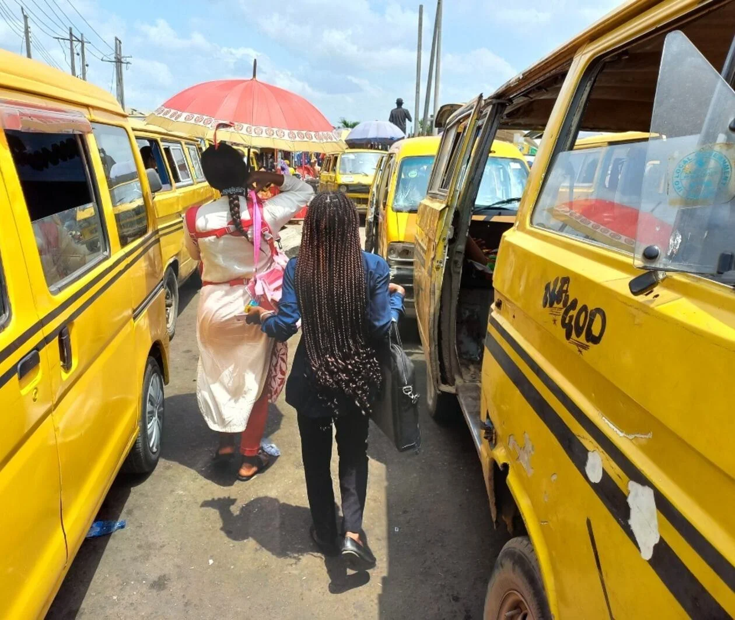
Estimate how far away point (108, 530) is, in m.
2.906
